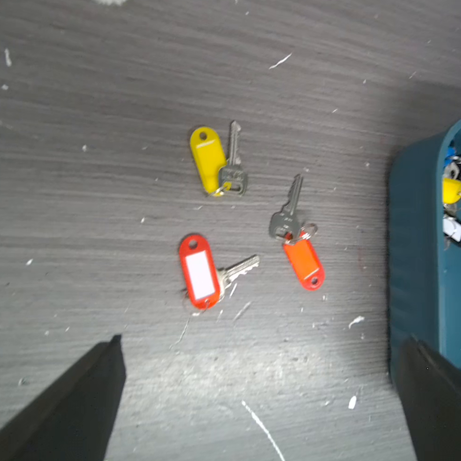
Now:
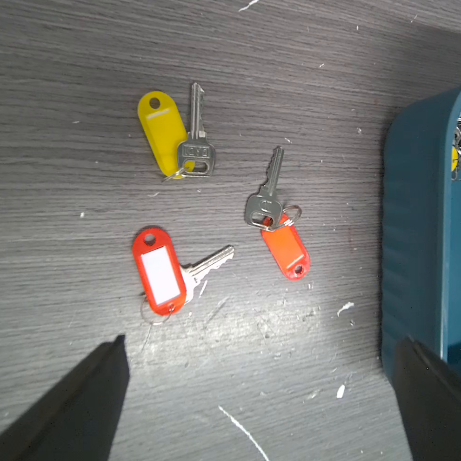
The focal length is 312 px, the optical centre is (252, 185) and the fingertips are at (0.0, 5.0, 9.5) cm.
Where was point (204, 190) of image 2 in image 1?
[237, 207]
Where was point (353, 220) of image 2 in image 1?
[363, 241]
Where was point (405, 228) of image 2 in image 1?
[407, 248]
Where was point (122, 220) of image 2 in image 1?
[172, 227]
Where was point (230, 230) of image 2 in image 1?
[257, 241]
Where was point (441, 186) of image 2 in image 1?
[434, 208]
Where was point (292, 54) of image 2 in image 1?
[311, 101]
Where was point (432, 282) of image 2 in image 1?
[430, 293]
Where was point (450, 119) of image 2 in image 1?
[439, 153]
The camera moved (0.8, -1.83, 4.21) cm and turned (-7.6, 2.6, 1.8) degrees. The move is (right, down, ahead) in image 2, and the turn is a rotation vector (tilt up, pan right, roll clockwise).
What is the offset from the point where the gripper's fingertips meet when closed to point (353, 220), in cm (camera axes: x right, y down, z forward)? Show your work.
Same point in image 1: (363, 241)
Lens distortion: small
Corrected for the turn = (363, 241) rotated by (7.6, -2.6, -1.8) degrees = (347, 195)
Shift in y = 195 − 220 = -25 px
Pixels from centre = 195 − 185 = 10 px
Depth = (focal length × move down − pixels from centre × move ahead) ÷ shift = (312 × (-1.83) − 10 × 4.21) ÷ (-25) = (-570.96 − 42.1) ÷ (-25) = -613.06 ÷ (-25) = 24.5 cm
Right of the camera ≈ 7.9 cm
Down from the camera ≈ 2.6 cm
Offset = (right, down, depth) − fingertips = (7.9, 2.6, 24.5) − (0.0, 5.0, 9.5) = (7.9, -2.4, 15.0) cm
Between the fingers? no
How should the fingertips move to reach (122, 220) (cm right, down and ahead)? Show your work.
Same point in image 1: (172, 227)
Lens distortion: small
Corrected for the turn = (172, 227) rotated by (7.6, -2.6, -1.8) degrees = (158, 188)
Shift in x = 158 − 122 = 36 px
Pixels from centre = 158 − 252 = -94 px
Depth = (focal length × move right − pixels from centre × move ahead) ÷ shift = (312 × 0.8 − (-94) × 4.21) ÷ 36 = (249.6 − (-395.74)) ÷ 36 = 645.34 ÷ 36 = 17.9 cm
Right of the camera = (x − centre x) × depth ÷ focal length = (122 − 252) × 17.9 ÷ 312 = -7.5 cm
Down from the camera = (y − centre y) × depth ÷ focal length = (220 − 185) × 17.9 ÷ 312 = 2.0 cm
Offset = (right, down, depth) − fingertips = (-7.5, 2.0, 17.9) − (0.0, 5.0, 9.5) = (-7.5, -3.0, 8.4) cm
Between the fingers? no
